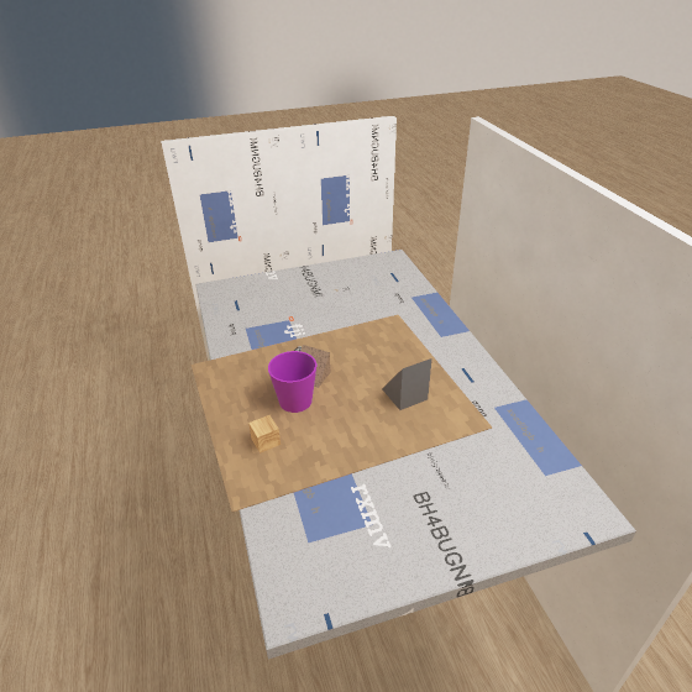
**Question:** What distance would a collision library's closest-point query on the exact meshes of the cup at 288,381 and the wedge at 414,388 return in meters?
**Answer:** 0.127

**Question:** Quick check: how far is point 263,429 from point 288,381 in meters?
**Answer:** 0.087

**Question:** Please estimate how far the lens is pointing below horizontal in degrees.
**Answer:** 38

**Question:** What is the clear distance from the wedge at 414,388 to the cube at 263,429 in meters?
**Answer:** 0.213

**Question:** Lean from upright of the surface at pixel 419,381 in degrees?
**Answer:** 0

